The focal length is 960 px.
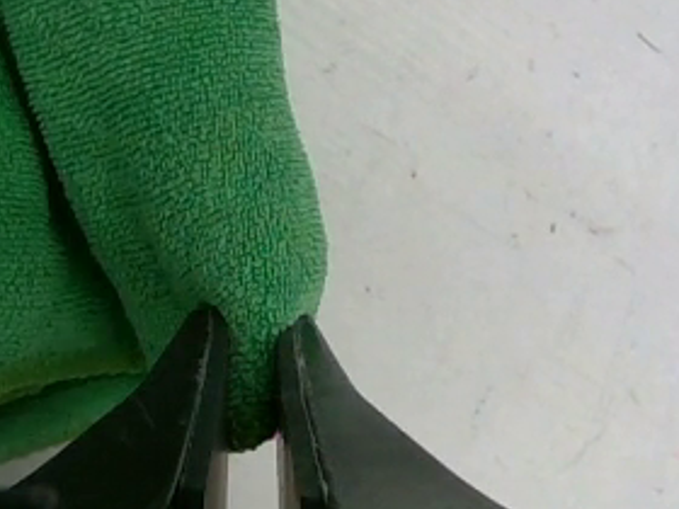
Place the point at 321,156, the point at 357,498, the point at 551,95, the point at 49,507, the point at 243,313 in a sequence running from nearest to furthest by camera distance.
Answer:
1. the point at 49,507
2. the point at 357,498
3. the point at 243,313
4. the point at 321,156
5. the point at 551,95

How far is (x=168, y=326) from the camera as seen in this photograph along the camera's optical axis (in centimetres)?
15.3

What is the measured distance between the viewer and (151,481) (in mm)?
82

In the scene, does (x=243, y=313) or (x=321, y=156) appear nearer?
(x=243, y=313)

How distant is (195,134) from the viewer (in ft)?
0.479

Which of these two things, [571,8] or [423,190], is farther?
[571,8]

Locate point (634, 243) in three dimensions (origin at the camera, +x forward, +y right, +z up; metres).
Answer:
(0.267, 0.080, 0.003)

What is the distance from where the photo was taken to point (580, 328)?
0.835 ft

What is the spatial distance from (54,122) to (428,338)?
107 mm

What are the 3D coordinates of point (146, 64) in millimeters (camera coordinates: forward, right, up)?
(148, -31, 30)

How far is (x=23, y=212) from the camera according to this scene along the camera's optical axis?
0.166 m

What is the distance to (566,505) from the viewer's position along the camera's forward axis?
0.249 metres

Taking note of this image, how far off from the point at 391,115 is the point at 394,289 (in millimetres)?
41

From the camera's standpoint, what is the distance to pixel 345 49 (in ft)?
0.711

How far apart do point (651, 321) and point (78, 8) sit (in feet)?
0.603

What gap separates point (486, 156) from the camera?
0.239m

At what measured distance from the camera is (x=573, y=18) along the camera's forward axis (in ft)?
0.847

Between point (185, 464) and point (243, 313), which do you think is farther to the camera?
point (243, 313)

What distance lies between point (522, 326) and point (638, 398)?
47 millimetres

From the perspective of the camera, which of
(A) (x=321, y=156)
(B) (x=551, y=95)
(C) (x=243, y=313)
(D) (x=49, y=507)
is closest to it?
(D) (x=49, y=507)

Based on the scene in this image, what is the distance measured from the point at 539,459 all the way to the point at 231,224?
0.132 metres

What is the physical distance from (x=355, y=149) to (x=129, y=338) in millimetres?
72

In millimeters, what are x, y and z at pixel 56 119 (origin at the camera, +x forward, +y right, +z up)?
(153, -46, 22)
